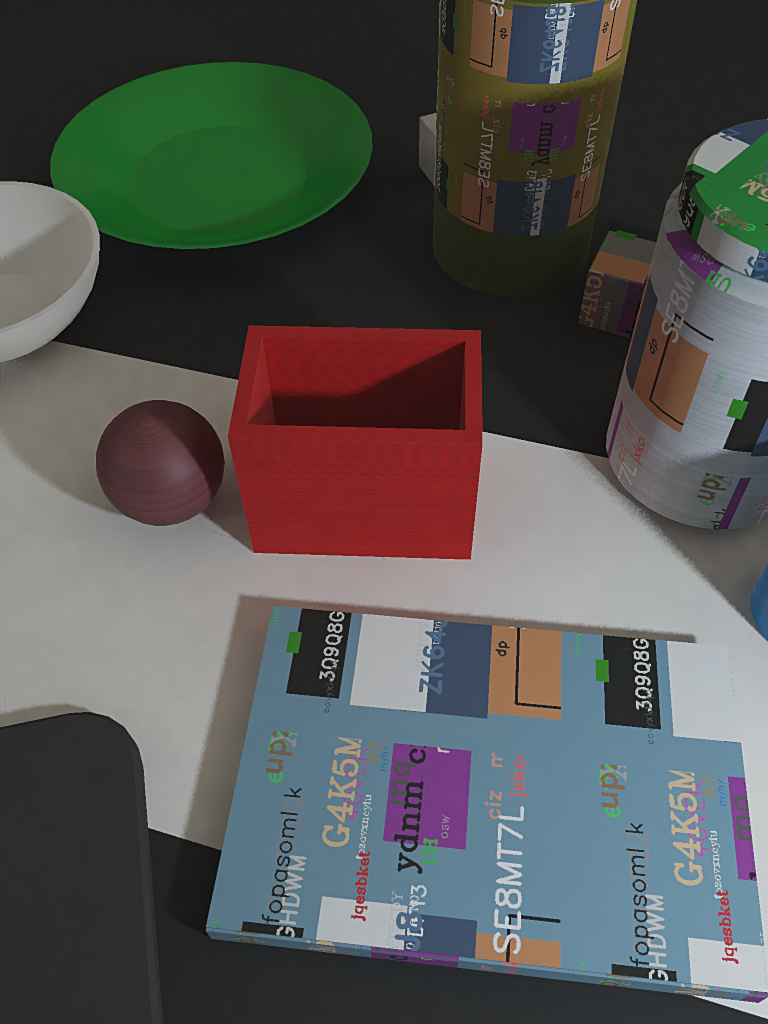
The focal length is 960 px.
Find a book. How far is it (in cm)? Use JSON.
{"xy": [496, 804], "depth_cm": 34.0}
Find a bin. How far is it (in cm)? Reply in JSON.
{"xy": [359, 467], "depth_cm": 36.9}
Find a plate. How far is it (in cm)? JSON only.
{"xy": [212, 154], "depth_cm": 59.3}
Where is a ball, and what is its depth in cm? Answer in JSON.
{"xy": [160, 462], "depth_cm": 38.9}
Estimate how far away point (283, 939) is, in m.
0.315
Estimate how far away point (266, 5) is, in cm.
71.2
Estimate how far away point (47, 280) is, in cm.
52.3
